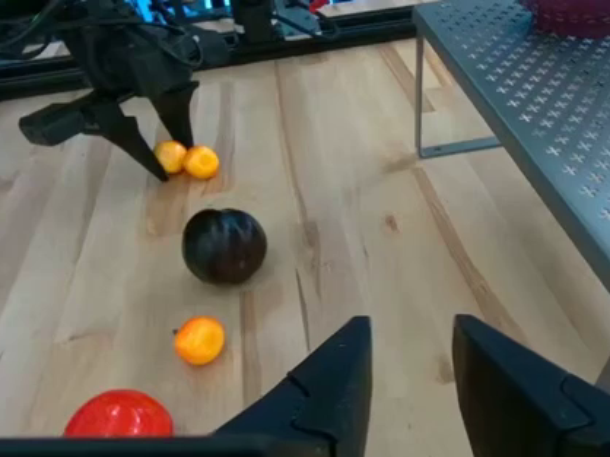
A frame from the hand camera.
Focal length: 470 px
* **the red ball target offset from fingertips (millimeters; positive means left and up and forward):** 145, -106, 107
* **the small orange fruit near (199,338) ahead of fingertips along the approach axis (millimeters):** 170
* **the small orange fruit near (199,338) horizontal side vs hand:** left
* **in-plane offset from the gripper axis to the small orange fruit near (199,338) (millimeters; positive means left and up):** 124, -96
